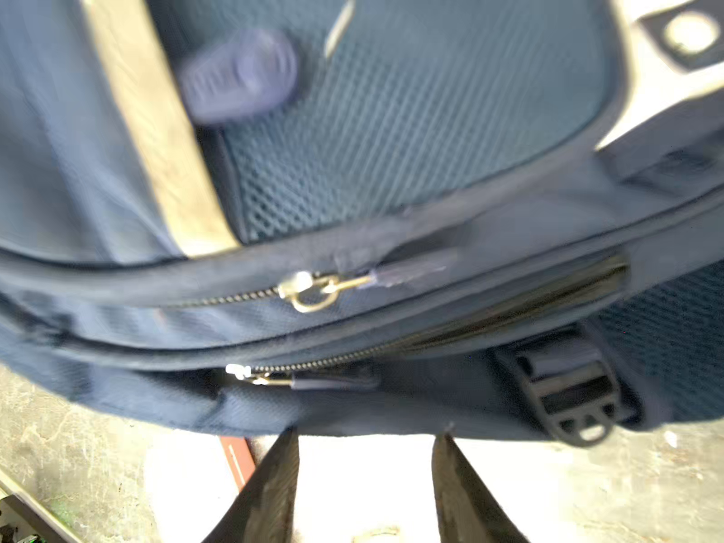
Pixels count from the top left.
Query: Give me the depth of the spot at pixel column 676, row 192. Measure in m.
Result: 0.073
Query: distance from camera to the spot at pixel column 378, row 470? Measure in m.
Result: 0.214
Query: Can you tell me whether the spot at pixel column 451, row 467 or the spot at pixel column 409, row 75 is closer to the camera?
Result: spot at pixel column 409, row 75
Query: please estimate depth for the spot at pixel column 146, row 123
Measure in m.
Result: 0.050
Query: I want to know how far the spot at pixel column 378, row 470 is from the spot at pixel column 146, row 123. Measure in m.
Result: 0.229
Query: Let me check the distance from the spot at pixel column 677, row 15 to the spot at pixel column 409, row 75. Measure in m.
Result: 0.059
